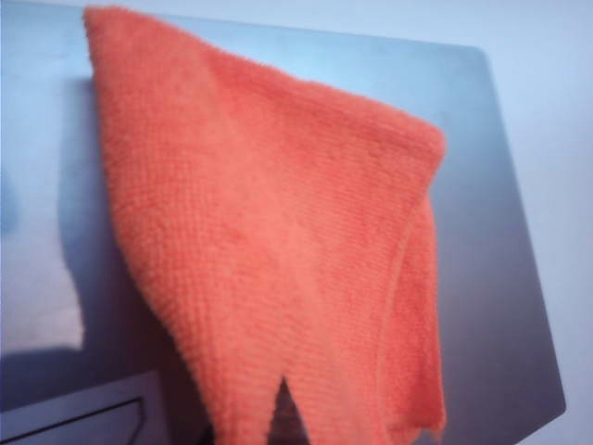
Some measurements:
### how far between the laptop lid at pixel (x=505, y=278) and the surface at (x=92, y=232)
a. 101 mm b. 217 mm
b

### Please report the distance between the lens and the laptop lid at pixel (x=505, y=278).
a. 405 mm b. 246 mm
b

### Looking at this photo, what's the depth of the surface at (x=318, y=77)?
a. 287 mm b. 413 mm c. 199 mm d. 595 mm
c

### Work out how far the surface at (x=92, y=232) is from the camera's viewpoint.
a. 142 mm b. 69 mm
a

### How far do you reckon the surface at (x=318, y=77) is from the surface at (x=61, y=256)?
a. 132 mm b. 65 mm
a

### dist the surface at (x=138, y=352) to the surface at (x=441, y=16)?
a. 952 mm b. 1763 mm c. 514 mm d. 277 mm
d

